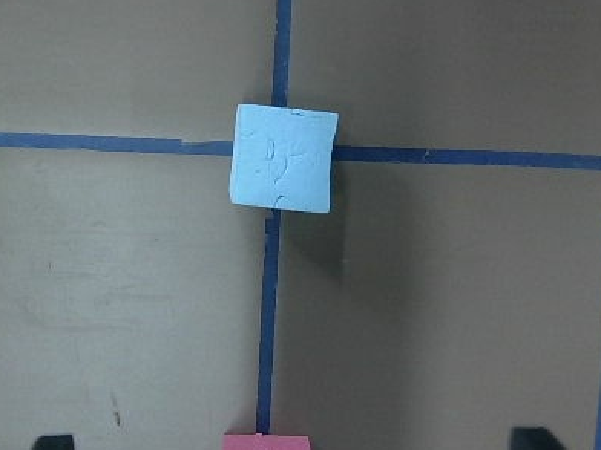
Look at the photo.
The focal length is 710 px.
(1) Checking: how far is the spot at pixel <554, 270> from my camera right now (cm)?
Solution: About 54.2 cm
(2) What's the z-distance of the spot at pixel <36, 74> from the camera (cm)?
Solution: About 49.1 cm
(3) The spot at pixel <437, 140> is how far from the camera (cm)?
Solution: About 51.9 cm
